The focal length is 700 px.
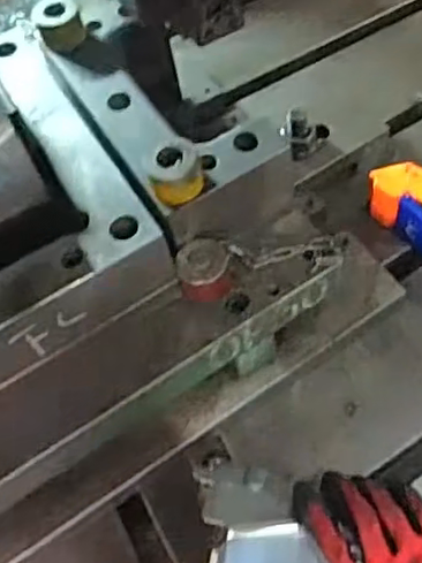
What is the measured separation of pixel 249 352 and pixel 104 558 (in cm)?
19.3

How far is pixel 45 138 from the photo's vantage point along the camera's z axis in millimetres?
542

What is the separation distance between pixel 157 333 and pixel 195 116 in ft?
1.10

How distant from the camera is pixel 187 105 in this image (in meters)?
0.79

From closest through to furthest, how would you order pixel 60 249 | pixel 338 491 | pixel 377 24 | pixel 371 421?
pixel 60 249, pixel 338 491, pixel 371 421, pixel 377 24

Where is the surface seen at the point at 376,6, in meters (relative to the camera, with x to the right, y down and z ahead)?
(0.218, -0.363, 0.868)

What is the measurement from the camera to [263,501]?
0.57 m

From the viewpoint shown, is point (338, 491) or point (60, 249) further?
point (338, 491)

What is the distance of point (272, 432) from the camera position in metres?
0.63

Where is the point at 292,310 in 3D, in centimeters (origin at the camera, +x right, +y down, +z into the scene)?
(6.7, 2.2, 57.8)

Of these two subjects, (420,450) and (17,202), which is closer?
(17,202)

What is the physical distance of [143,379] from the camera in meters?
0.55

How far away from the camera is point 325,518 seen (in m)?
0.54

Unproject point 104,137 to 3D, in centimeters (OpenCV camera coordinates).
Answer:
(-8.3, -11.4, 54.6)

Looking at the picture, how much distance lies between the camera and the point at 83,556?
60.0 centimetres

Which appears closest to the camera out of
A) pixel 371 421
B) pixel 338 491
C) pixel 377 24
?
pixel 338 491

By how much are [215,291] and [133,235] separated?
0.10 metres

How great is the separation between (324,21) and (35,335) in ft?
1.99

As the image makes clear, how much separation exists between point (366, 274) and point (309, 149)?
140mm

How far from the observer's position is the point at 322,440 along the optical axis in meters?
0.62

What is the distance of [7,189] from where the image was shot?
0.52 metres

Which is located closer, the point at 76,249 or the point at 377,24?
the point at 76,249

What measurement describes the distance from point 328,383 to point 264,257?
0.465 ft
